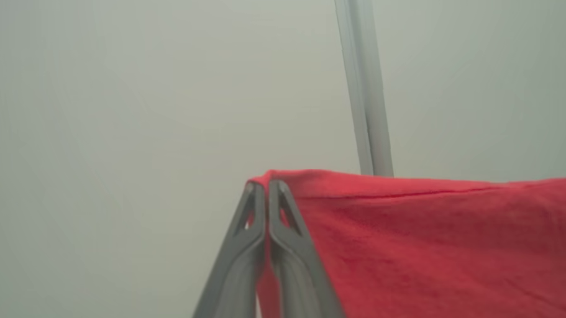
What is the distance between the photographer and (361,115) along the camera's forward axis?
1.981 feet

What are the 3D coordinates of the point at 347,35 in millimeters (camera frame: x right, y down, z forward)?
(121, -232, 574)

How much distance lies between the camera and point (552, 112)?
66.1 cm

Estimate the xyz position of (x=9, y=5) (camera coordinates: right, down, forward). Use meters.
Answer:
(-0.366, -0.206, 0.380)

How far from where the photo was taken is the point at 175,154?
1.556 ft

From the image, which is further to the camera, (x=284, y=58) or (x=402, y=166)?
(x=402, y=166)

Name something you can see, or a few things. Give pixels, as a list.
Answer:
- garment [465,254]

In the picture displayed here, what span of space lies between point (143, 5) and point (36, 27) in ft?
0.481

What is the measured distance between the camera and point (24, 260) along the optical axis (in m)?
0.399

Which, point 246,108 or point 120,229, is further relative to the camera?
point 246,108

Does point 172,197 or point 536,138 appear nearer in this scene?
point 172,197

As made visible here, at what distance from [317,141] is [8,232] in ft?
1.633

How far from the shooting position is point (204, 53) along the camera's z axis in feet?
1.595

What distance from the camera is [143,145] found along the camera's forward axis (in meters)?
0.456

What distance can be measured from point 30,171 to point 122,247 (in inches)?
6.56

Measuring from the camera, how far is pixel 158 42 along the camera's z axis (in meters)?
0.459

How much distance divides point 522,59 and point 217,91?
632 mm

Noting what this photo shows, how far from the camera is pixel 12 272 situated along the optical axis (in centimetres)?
39.3
